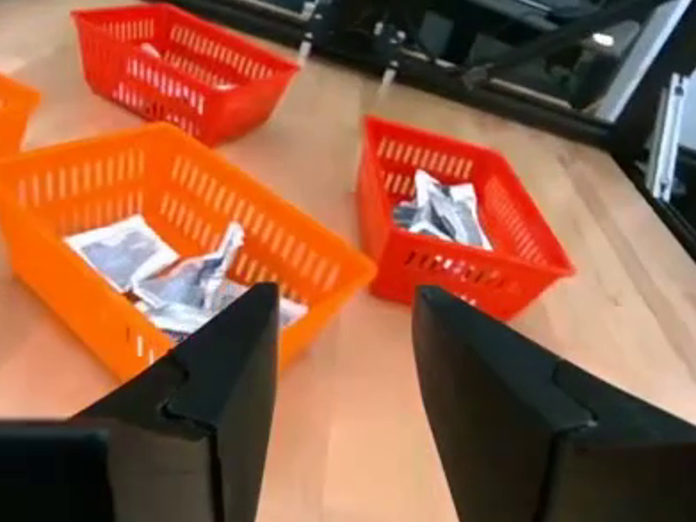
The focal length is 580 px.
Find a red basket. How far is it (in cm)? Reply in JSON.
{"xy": [209, 88], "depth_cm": 40.7}
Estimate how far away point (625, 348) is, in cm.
37.7
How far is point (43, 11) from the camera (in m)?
0.587
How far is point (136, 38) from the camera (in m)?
0.509
